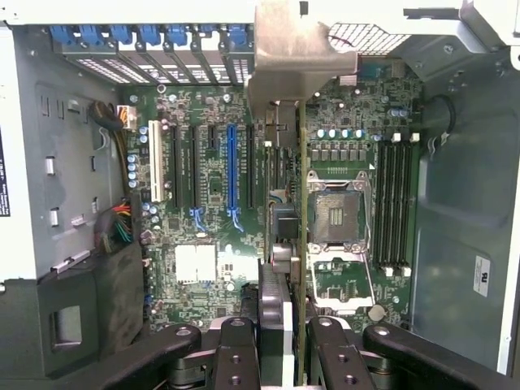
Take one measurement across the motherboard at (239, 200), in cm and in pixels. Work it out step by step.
Physical size: about 30.3 cm
Edges: (142, 204), (414, 195)
Size in pixels = sqrt((414 - 142)^2 + (204 - 195)^2) = 272 px
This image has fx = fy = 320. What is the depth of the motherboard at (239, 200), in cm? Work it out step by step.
Distance = focal length * physical size / size in pixels = 320 * 30.3 / 272 = 35.6 cm
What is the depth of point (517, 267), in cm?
21.4
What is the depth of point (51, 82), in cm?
23.3
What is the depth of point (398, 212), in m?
0.357
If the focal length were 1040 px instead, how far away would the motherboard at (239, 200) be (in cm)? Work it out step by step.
Distance = focal length * physical size / size in pixels = 1040 * 30.3 / 272 = 115.9 cm
